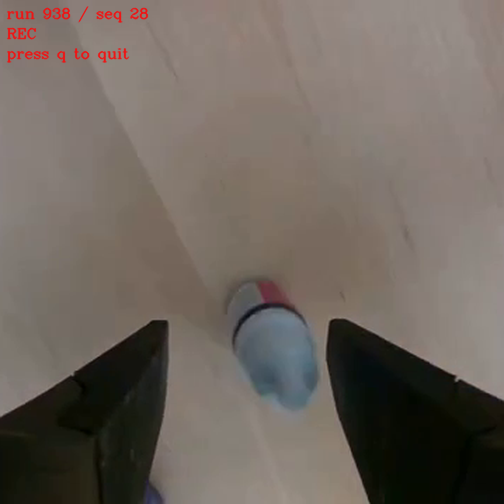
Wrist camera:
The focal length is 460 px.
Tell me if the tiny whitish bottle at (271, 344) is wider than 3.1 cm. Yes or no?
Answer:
No
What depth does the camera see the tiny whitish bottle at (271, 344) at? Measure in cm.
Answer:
10.1 cm
